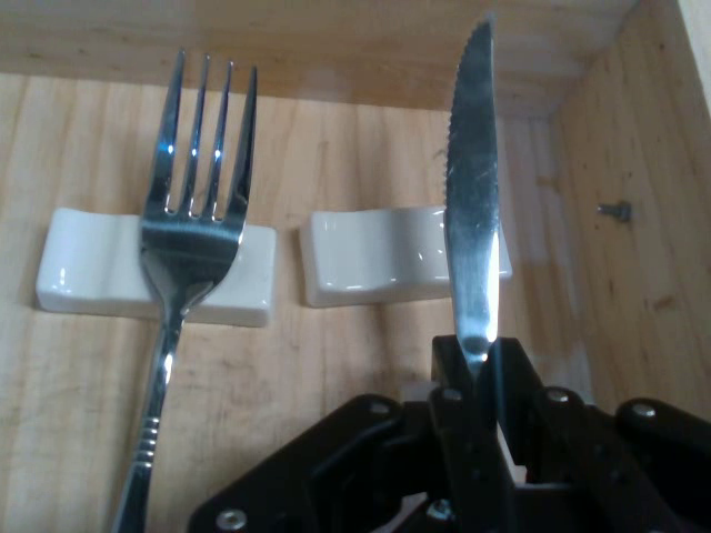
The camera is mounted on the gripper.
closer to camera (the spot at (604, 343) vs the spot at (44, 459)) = the spot at (44, 459)
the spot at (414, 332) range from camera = 24.5 centimetres
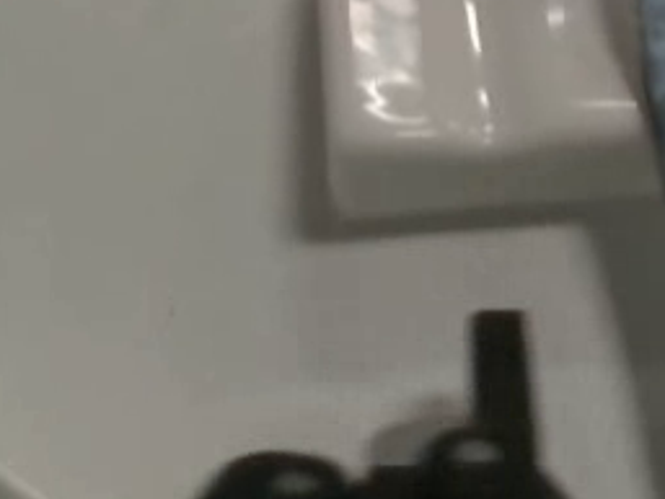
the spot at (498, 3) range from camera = 22.2 centimetres
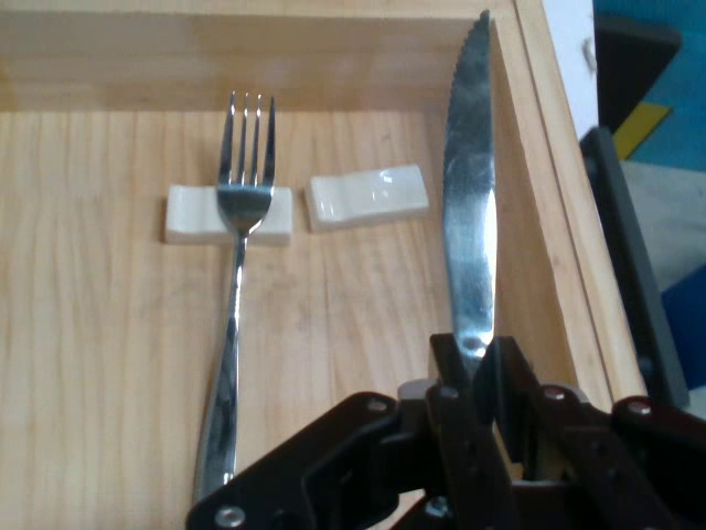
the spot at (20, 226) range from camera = 39.0 centimetres
